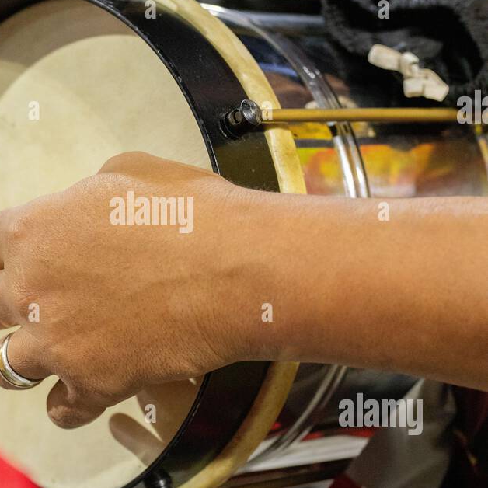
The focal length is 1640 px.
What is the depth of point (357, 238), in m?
0.535
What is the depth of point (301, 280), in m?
0.536
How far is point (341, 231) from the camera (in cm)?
53.8
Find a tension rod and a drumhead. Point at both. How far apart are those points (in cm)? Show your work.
Tension rod: pixel (327, 116), depth ≈ 61.6 cm
Drumhead: pixel (20, 158), depth ≈ 66.9 cm
Difference across the image ≈ 12.0 cm
Depth difference = 66.9 - 61.6 = 5.3 cm
Total distance = sqrt(difference across the image^2 + depth difference^2) = sqrt(12.0^2 + 5.3^2) = 13.1 cm
